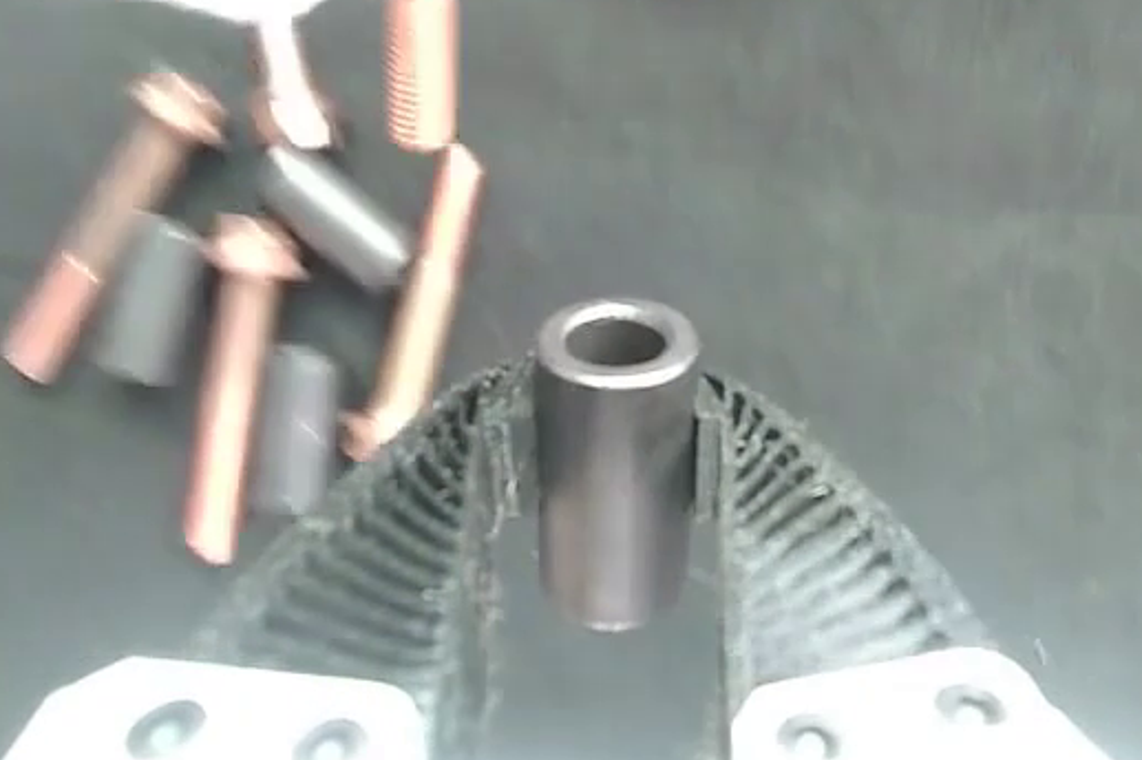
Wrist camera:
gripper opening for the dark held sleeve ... 1.9 cm
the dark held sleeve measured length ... 4.2 cm
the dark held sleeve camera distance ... 11.6 cm
